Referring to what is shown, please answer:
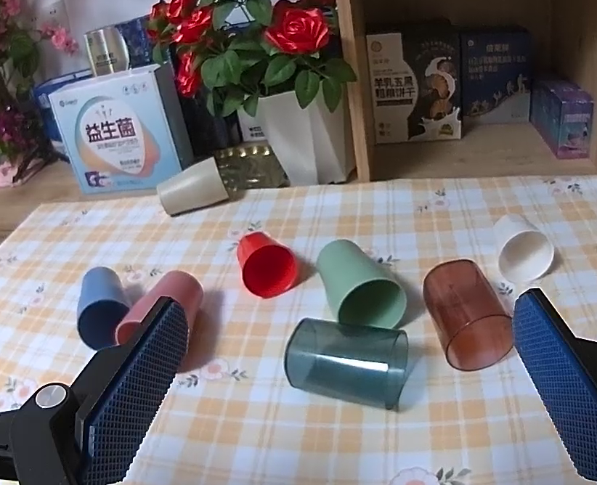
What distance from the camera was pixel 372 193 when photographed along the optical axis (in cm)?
67.3

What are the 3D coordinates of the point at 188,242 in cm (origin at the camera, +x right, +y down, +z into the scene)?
(-16.2, 0.2, 65.0)

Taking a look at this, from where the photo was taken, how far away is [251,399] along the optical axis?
1.337 ft

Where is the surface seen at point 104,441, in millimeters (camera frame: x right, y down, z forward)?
(-38, 39, 75)

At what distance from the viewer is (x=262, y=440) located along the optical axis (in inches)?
14.50

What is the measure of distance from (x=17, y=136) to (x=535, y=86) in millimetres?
1317

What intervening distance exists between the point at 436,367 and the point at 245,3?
1.577 ft

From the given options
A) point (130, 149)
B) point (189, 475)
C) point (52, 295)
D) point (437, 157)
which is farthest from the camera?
point (130, 149)

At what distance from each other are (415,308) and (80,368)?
385 mm

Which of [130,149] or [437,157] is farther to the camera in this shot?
[130,149]

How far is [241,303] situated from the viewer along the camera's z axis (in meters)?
0.52

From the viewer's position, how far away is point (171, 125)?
815 mm

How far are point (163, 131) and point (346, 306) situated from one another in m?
0.54

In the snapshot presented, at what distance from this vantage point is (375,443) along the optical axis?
346 millimetres

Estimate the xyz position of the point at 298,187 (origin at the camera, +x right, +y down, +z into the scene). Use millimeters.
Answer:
(-1, -89, 730)

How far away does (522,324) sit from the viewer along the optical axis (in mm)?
105

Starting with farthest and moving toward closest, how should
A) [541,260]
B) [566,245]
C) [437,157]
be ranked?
[437,157] → [566,245] → [541,260]

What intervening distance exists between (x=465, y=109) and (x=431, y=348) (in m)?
0.62

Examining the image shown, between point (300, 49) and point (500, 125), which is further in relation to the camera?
point (500, 125)

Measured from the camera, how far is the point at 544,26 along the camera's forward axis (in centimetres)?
77.7

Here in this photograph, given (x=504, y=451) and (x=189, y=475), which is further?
(x=189, y=475)

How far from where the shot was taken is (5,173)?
1117 millimetres

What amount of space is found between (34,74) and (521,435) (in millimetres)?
1391
